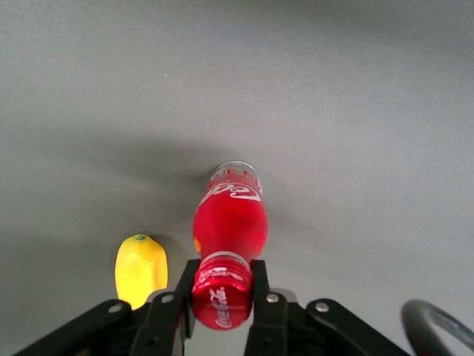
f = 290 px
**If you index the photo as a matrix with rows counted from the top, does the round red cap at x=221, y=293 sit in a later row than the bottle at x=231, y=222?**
yes

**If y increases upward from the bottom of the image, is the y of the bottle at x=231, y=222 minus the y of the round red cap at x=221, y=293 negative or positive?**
positive

